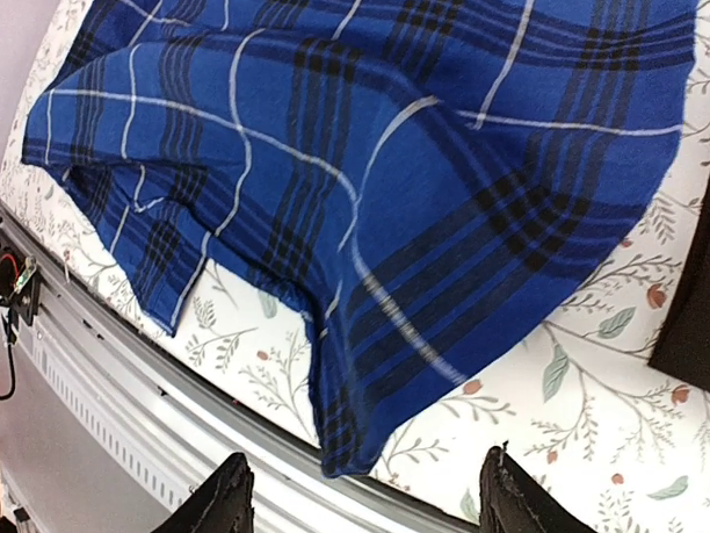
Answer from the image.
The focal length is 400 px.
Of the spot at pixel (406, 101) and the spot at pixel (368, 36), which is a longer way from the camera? The spot at pixel (368, 36).
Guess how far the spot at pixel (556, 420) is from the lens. ~7.0 inches.
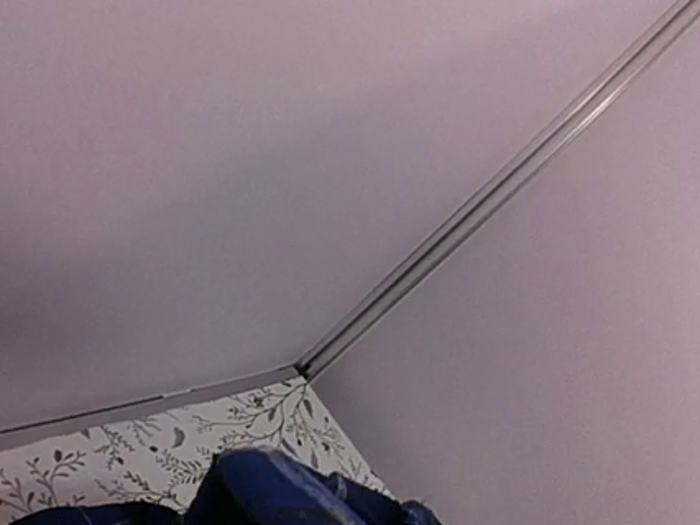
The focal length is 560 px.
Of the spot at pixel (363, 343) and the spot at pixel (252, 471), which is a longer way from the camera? The spot at pixel (363, 343).
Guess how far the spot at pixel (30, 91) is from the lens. ~7.6 inches.
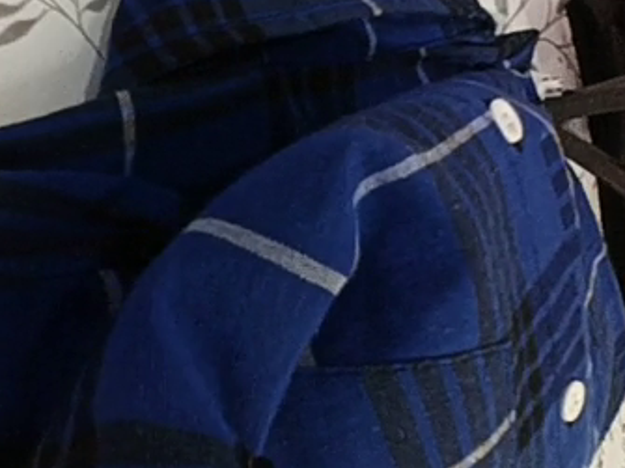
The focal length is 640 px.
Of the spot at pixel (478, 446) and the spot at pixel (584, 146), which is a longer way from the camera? The spot at pixel (584, 146).
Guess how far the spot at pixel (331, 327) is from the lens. ~4.9 inches.
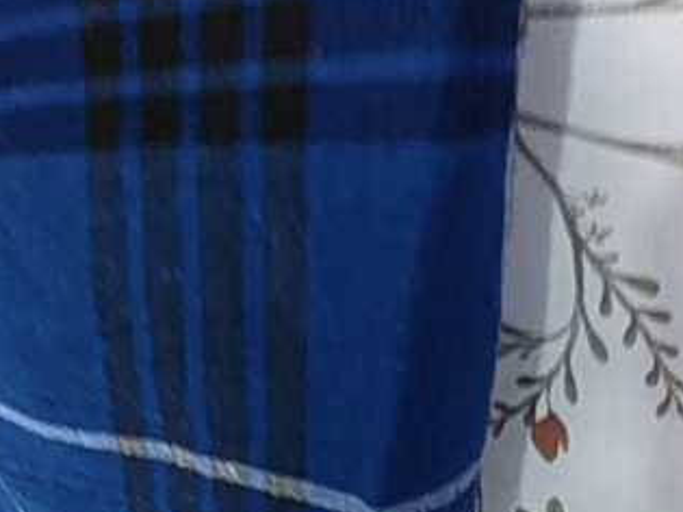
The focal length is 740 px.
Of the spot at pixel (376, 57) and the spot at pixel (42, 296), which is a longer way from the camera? The spot at pixel (42, 296).
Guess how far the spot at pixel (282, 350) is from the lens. ~3.8 inches.
